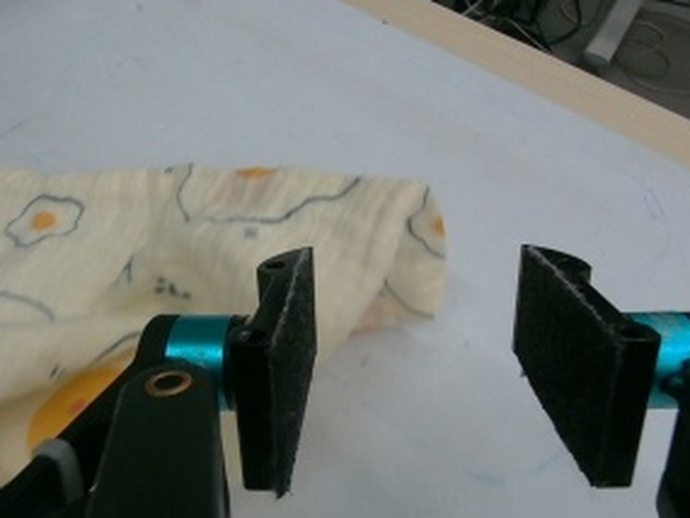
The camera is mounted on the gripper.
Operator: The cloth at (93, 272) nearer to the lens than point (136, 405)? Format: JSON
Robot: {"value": false}
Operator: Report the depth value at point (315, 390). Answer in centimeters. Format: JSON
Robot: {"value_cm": 18.5}
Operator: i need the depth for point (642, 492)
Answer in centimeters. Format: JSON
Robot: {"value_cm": 16.9}
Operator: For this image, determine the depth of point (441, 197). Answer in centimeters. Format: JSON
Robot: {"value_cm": 24.2}
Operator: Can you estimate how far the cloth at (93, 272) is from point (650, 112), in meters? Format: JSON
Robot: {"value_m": 0.308}
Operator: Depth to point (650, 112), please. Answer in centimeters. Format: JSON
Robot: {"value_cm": 30.4}
